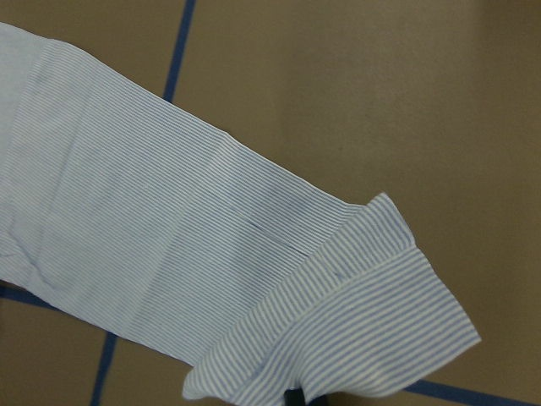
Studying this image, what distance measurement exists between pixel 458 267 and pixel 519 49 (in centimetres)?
18.0

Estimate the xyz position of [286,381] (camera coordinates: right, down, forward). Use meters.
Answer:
(0.008, 0.098, 0.213)

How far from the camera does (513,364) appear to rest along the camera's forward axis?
10.57 inches

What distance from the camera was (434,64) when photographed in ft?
1.03

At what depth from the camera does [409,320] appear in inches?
8.83

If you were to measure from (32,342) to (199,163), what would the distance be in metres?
0.20

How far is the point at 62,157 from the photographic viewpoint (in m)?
0.35

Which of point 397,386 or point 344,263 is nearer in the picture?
point 397,386

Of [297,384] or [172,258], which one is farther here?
[172,258]

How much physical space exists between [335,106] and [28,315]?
0.31m

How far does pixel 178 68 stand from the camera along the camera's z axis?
1.144ft

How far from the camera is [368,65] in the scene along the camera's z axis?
1.060 ft

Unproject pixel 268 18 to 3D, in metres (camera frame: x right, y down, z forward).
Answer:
(-0.003, -0.162, 0.345)

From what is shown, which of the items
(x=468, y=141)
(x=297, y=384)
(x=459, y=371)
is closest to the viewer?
(x=297, y=384)

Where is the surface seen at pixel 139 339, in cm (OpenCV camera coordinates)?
(-10.4, 10.9, 30.8)

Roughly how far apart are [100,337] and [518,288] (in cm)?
32.0

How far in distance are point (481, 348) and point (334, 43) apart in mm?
261

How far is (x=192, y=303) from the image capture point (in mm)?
308

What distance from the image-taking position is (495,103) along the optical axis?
303 millimetres

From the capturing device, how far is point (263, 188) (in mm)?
317

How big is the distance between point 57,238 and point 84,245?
0.03 meters

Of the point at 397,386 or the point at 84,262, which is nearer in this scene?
the point at 397,386

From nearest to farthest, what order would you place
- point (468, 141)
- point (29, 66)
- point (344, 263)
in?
point (344, 263), point (468, 141), point (29, 66)
